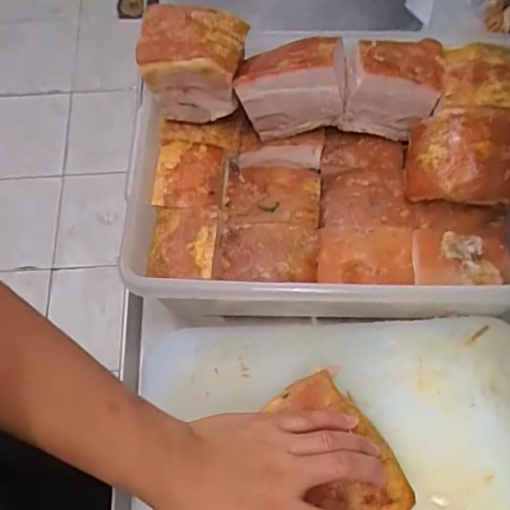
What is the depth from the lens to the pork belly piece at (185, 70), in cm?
48.8
